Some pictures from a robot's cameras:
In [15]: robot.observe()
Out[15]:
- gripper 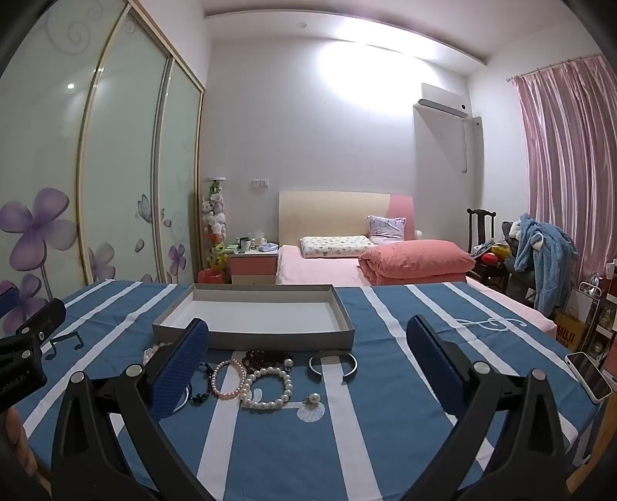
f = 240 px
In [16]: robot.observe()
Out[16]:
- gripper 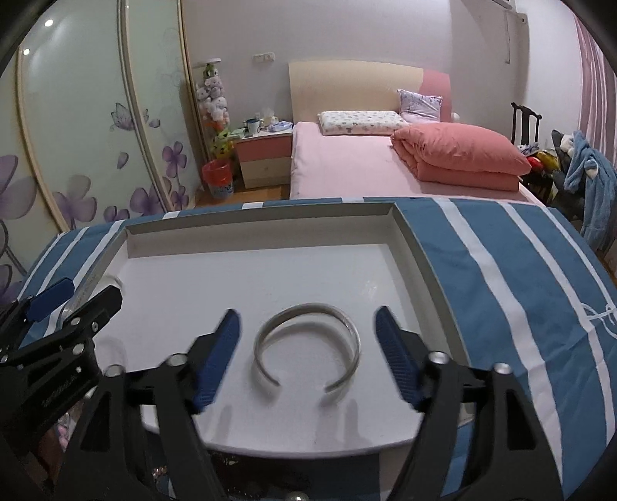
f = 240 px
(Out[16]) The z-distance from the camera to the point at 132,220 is 319 millimeters.
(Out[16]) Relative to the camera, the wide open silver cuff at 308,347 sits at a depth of 155 millimeters.
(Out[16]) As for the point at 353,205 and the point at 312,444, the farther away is the point at 353,205.
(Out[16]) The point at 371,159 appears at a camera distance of 1183 millimeters.
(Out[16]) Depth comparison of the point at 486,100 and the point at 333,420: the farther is the point at 486,100.
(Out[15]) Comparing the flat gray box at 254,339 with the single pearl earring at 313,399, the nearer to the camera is the single pearl earring.
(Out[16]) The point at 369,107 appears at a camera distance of 1727 millimeters.
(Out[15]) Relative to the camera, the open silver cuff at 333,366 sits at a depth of 303 millimeters.
